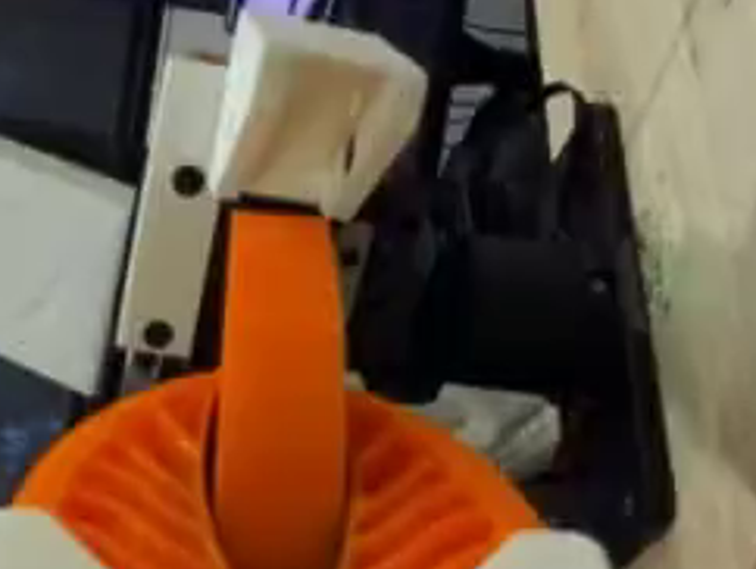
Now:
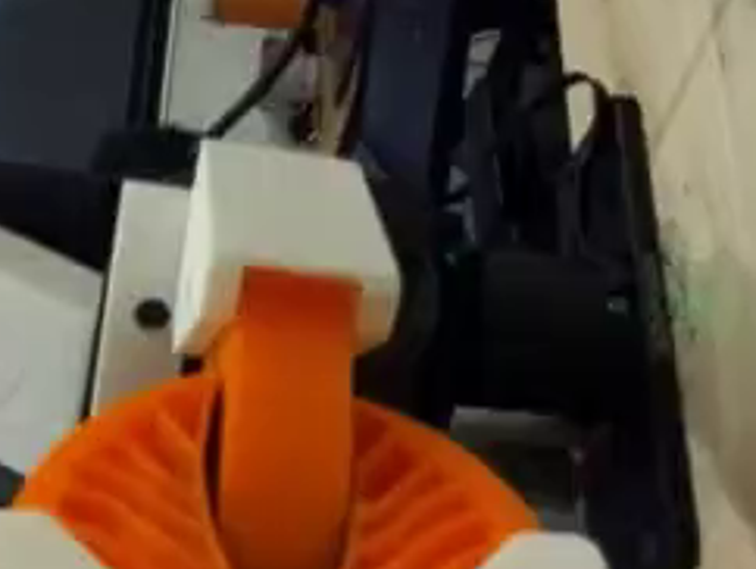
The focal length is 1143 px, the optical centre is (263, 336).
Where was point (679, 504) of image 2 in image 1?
[655, 462]
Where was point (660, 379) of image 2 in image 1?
[638, 351]
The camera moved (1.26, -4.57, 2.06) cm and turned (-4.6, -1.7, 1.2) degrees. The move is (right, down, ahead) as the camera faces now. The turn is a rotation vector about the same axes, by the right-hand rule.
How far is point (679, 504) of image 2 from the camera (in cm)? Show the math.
In image 1: (655, 462)
Lens distortion: small
Without the rotation = (655, 462) rotated by (4.6, 1.7, -1.2) degrees = (693, 362)
Disparity in y = 362 - 504 = -142 px
Pixels from centre = 362 - 336 = 26 px
Depth = (focal length · move down - pixels from centre · move ahead) / disparity = (1143 · (-4.57) - 26 · 2.06) / (-142) = (-5223.51 - 53.56) / (-142) = -5277.07 / (-142) = 37.2 cm
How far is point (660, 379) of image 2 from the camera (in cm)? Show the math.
In image 1: (638, 351)
Lens distortion: small
Without the rotation = (638, 351) rotated by (4.6, 1.7, -1.2) degrees = (676, 250)
Disparity in y = 250 - 379 = -129 px
Pixels from centre = 250 - 336 = -86 px
Depth = (focal length · move down - pixels from centre · move ahead) / disparity = (1143 · (-4.57) - (-86) · 2.06) / (-129) = (-5223.51 - (-177.16)) / (-129) = -5046.35 / (-129) = 39.1 cm
